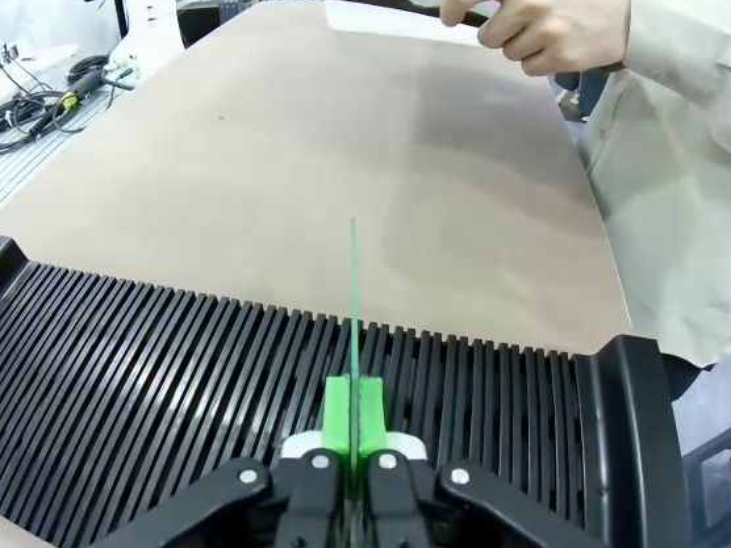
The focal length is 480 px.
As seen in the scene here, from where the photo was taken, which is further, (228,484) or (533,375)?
(533,375)

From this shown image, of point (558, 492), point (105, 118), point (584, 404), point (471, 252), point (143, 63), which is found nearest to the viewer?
point (558, 492)

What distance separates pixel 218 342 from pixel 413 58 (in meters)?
0.57

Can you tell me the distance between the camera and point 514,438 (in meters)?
0.23

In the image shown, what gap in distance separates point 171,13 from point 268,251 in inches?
32.93

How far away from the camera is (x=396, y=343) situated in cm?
27.3

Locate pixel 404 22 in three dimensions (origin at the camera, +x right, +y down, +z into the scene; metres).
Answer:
(0.069, -0.425, 0.722)

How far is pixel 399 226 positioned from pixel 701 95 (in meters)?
0.25

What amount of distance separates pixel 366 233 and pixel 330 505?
0.945ft

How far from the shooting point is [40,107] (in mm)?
866

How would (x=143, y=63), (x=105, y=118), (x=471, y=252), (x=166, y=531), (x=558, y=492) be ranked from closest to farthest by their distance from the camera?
(x=166, y=531), (x=558, y=492), (x=471, y=252), (x=105, y=118), (x=143, y=63)

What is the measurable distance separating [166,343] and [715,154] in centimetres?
43.1

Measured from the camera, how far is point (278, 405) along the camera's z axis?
9.49 inches

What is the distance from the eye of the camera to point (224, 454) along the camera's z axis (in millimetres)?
218

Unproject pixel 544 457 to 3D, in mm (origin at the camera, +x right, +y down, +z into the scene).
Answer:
(95, 96, 222)

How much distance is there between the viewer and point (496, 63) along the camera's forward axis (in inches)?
26.90

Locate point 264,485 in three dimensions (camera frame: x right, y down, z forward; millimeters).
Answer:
(-23, 49, 100)

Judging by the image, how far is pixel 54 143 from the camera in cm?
75.9

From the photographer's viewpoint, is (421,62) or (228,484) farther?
(421,62)

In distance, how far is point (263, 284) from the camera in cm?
32.9

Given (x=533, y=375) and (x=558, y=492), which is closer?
(x=558, y=492)

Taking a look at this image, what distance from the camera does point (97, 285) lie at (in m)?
0.29

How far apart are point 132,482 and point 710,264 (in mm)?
455
